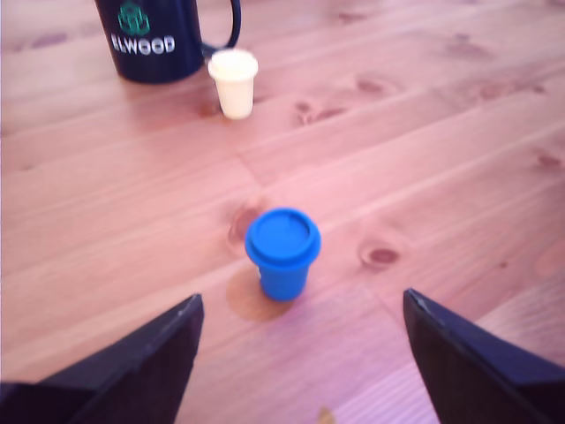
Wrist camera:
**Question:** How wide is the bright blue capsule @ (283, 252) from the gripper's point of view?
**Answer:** Close to 3.4 centimeters.

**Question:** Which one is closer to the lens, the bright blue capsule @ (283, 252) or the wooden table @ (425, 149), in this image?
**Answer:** The nearer one is the bright blue capsule.

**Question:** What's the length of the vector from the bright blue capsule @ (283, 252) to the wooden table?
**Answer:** About 17.0 centimeters.

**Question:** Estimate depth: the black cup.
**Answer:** Its depth is about 32.4 centimeters.

